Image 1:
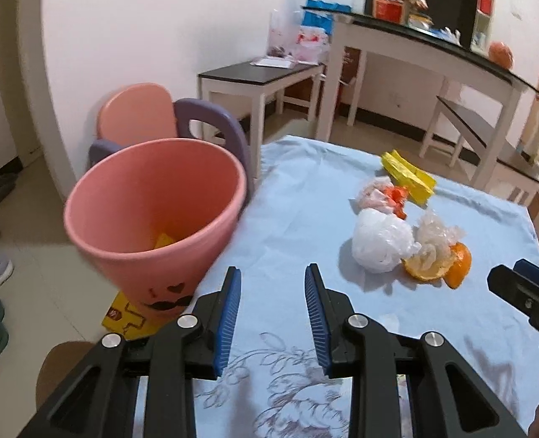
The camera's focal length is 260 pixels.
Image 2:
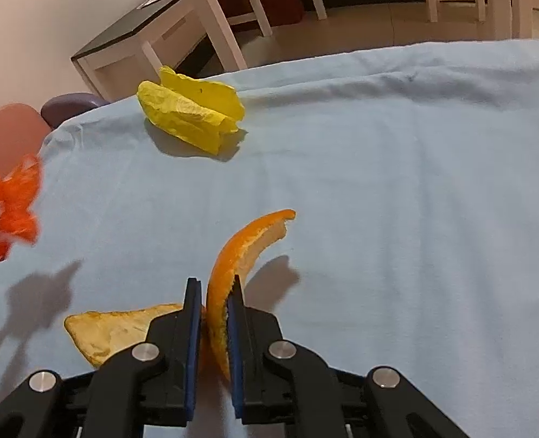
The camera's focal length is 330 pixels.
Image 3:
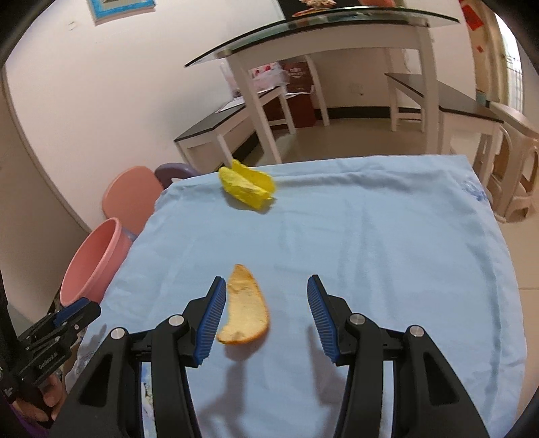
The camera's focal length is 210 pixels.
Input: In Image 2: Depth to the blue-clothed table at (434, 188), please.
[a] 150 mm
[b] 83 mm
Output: a
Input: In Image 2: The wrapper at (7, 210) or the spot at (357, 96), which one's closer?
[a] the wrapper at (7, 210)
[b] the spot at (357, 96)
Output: a
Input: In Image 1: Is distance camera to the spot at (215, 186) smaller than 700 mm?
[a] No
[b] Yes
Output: b
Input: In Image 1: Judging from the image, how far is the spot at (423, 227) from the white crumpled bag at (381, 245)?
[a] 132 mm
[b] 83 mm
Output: b
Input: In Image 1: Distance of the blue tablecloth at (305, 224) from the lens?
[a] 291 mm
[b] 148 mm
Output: a
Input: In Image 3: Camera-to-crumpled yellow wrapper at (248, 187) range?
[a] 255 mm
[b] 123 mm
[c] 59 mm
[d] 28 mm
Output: a
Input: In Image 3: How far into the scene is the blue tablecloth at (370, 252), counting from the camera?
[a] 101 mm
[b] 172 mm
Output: b
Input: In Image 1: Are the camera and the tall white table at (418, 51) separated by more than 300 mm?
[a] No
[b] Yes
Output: b
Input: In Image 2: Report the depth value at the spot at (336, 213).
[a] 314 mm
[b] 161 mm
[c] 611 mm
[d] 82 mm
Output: b
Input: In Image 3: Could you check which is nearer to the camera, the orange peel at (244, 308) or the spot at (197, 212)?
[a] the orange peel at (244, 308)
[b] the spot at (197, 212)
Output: a
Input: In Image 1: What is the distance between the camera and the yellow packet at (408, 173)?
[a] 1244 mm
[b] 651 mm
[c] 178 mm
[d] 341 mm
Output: d
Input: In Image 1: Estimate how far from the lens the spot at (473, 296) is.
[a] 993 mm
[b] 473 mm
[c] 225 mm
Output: c
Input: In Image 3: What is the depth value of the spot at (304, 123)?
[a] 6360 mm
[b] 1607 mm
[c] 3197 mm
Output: b
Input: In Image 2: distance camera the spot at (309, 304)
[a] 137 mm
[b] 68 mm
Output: a
